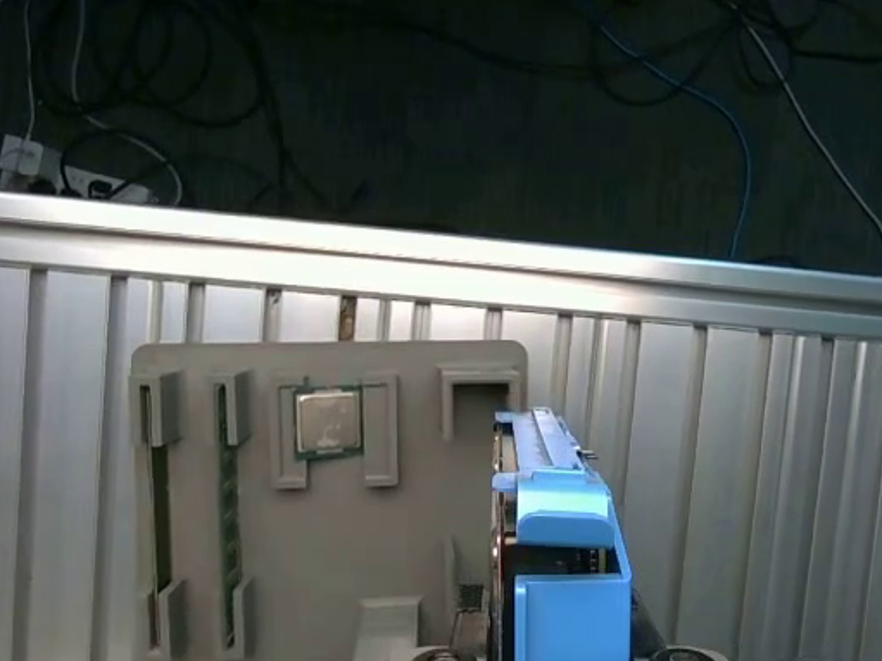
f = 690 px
I'd like to know the width of the processor chip. I need it in millimeters.
A grasp on the processor chip requires a jaw opening of about 32 mm.
Next: the grey plastic holder tray or the disk, which is closer to the camera?
Depth-wise, of the grey plastic holder tray and the disk, the nearer is the disk.
distance from camera to the processor chip (millimeters)?
The camera is separated from the processor chip by 353 mm.
